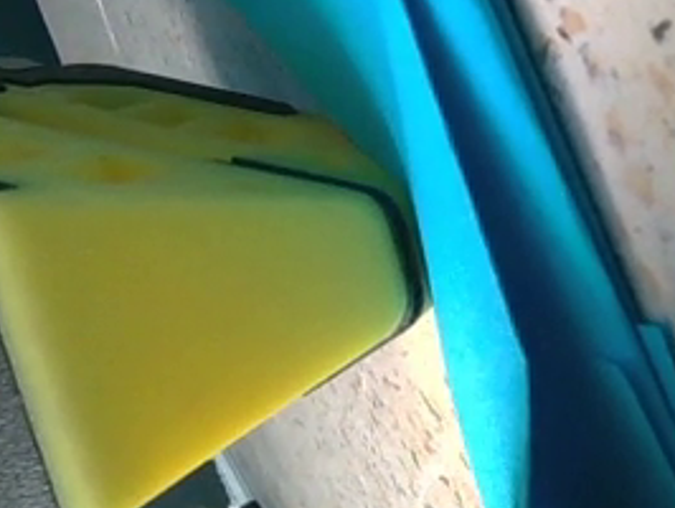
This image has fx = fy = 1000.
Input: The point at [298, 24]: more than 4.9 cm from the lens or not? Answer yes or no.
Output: yes
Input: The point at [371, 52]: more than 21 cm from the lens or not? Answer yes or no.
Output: no
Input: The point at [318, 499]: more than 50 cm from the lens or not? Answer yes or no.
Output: no
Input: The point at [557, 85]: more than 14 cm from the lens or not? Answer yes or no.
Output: no
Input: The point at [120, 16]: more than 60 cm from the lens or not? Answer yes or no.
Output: no
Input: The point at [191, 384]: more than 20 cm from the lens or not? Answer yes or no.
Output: no
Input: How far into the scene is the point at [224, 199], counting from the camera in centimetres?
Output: It's 9.9 cm away.
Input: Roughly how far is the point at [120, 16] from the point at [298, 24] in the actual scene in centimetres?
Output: Approximately 20.2 cm.
